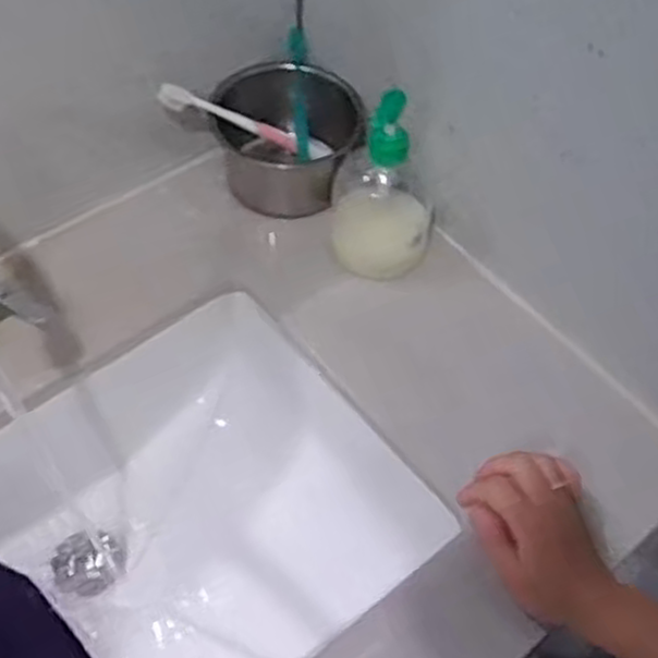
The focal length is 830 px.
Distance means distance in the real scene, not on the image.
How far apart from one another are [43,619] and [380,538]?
0.989ft

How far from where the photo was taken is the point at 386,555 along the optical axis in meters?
0.693

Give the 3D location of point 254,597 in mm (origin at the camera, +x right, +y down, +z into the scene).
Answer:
(-65, 236, 726)

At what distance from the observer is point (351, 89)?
2.536 feet

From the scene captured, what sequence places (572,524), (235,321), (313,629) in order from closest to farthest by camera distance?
(572,524) → (313,629) → (235,321)

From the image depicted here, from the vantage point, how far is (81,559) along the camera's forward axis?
775 mm

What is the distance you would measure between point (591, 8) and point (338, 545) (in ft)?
1.537

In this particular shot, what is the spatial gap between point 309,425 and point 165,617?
0.212 meters

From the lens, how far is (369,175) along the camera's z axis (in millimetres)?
701

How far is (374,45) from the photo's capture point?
71.5 centimetres

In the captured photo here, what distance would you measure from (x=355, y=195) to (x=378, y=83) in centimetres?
11.1

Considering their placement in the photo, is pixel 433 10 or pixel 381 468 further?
pixel 381 468

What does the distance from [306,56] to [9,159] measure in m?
0.286

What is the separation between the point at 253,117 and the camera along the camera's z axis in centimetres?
78.7

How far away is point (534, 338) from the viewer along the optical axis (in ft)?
2.325

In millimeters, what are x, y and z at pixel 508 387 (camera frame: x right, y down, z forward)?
(151, 49, 689)

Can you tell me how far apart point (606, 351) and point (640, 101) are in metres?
0.227

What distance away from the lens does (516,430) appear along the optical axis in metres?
0.678

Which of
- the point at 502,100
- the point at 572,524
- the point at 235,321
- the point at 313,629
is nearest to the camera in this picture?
the point at 572,524

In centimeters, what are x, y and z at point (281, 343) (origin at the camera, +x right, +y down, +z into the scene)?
(-4.4, 1.4, 78.4)

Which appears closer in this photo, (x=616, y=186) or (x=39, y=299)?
(x=616, y=186)

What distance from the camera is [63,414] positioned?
2.662 ft
